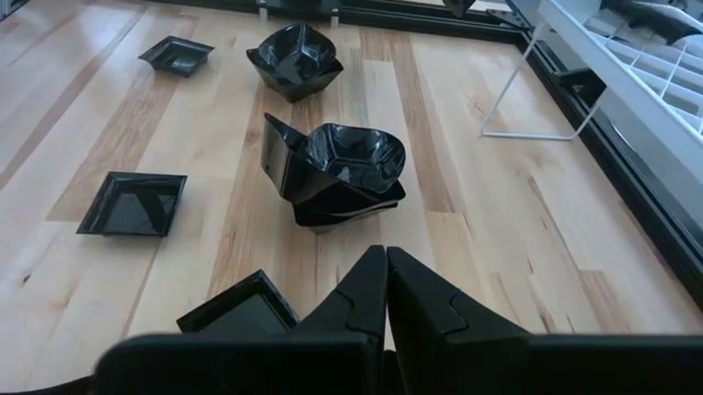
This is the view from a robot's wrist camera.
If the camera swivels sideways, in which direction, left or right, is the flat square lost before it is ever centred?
Right
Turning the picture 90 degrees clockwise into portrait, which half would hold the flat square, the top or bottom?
Top
